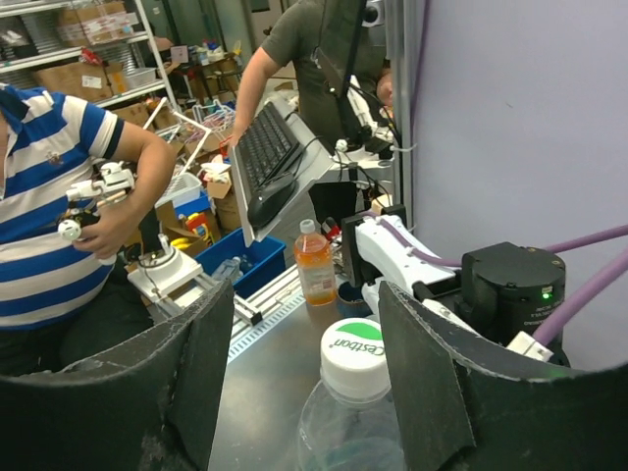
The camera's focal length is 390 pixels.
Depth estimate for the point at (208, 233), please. Around 251.3 cm
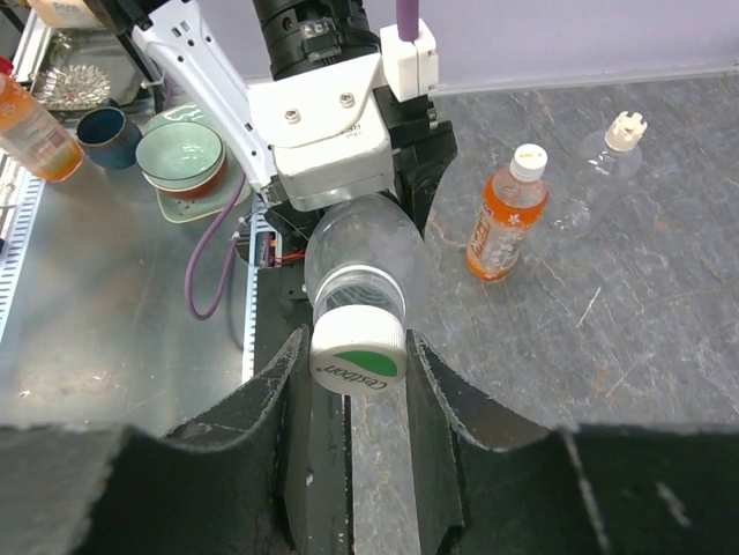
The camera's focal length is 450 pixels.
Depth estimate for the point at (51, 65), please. Around 79.1 cm
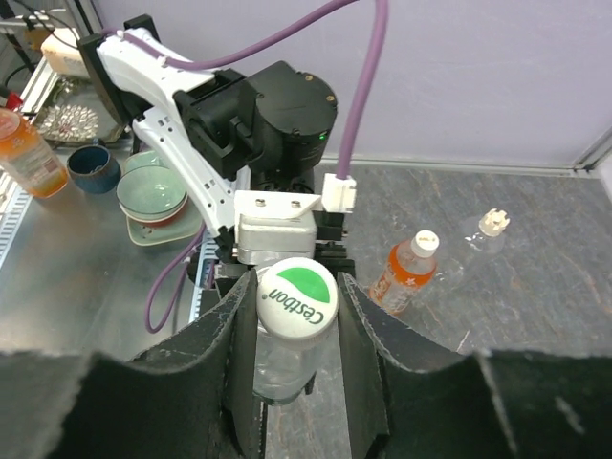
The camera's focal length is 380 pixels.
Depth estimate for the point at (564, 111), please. Around 75.7 cm
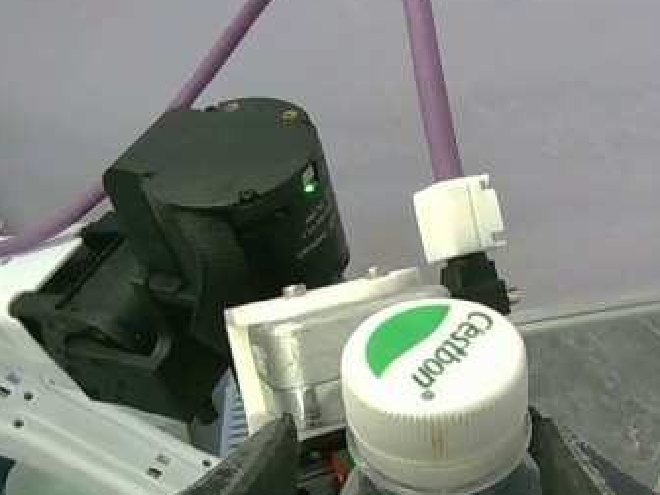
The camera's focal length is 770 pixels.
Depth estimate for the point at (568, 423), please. Around 64.3 cm
